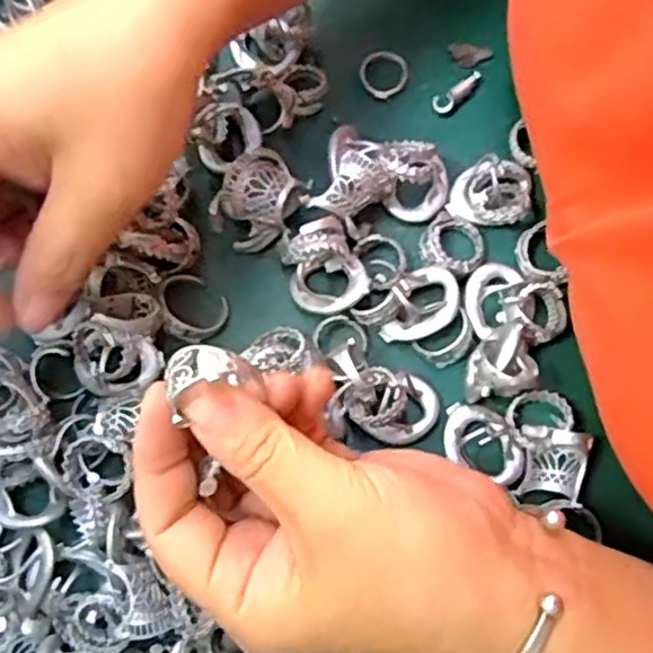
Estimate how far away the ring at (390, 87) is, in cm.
34.0
